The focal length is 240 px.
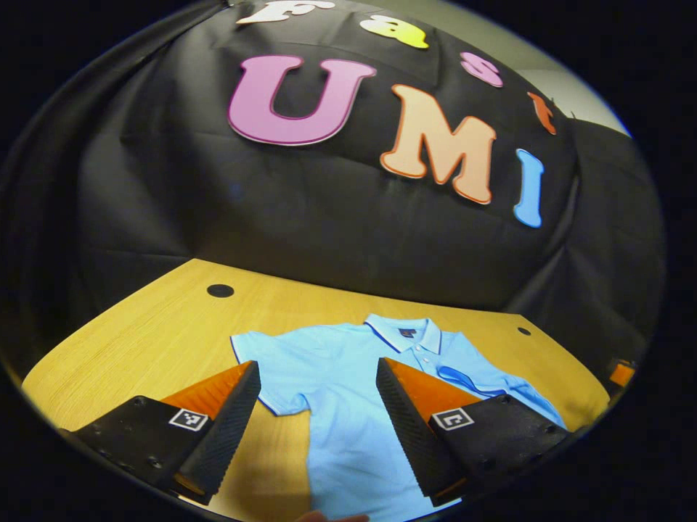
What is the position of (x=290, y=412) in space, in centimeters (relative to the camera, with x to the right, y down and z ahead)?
(-5.3, 17.0, 17.8)

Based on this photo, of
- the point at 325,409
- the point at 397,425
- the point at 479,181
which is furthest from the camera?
the point at 479,181

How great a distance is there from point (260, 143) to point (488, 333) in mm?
729

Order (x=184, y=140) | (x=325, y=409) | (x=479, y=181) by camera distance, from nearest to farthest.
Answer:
(x=325, y=409), (x=184, y=140), (x=479, y=181)

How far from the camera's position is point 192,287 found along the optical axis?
1.227ft

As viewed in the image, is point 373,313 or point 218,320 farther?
point 373,313

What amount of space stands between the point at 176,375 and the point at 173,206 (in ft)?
1.409

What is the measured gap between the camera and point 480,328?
0.508m

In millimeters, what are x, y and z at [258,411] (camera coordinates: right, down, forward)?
(-83, 169, 170)

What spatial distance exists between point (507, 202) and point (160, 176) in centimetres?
92.0

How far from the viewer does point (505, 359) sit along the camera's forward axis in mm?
364

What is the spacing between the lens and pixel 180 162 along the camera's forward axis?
37.5 centimetres

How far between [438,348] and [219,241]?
1.714 ft

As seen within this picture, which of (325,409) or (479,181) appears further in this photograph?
(479,181)

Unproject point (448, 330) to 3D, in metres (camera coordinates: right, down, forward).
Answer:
(0.231, 0.174, 0.472)

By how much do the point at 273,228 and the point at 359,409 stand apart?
41.7 cm

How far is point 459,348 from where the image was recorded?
38.2 cm

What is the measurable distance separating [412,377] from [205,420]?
106 mm

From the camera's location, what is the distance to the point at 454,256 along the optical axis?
56.2 centimetres

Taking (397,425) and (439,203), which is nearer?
(397,425)

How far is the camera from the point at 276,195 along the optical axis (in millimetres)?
450

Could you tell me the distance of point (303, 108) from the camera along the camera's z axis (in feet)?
1.308

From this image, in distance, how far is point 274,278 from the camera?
1.726ft
